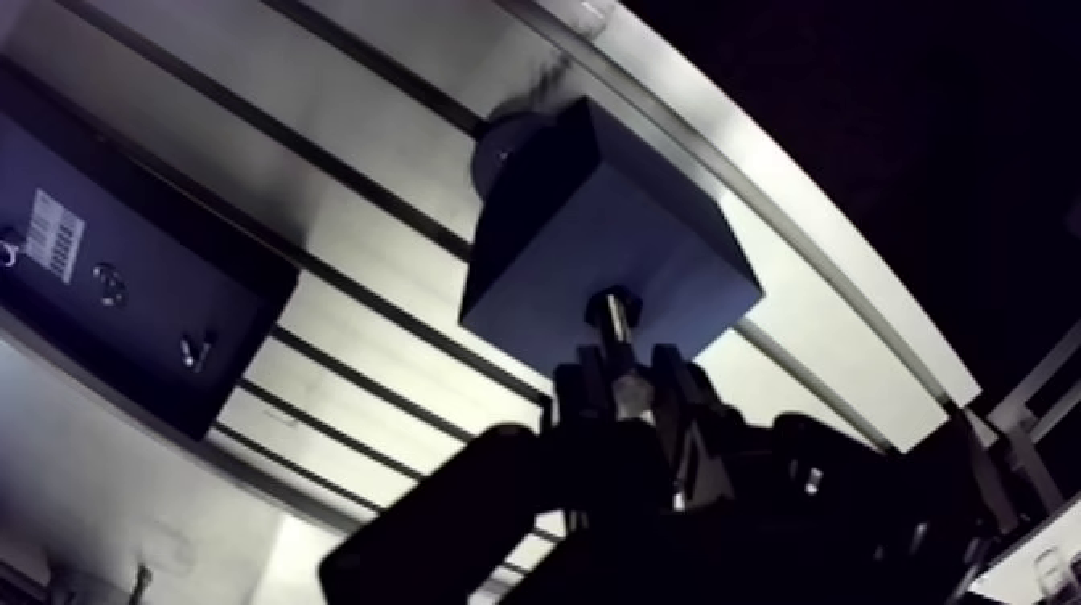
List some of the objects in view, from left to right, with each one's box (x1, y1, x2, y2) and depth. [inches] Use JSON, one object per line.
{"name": "dark blue box", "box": [0, 61, 298, 439], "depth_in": 11.0}
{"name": "small metal part", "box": [93, 262, 127, 307], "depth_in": 11.1}
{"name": "small metal part", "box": [180, 335, 214, 375], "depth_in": 11.9}
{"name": "dark blue box", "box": [460, 98, 762, 377], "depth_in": 7.1}
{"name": "small metal part", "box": [586, 286, 643, 341], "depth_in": 7.8}
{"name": "small metal part", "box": [605, 293, 631, 344], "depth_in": 7.6}

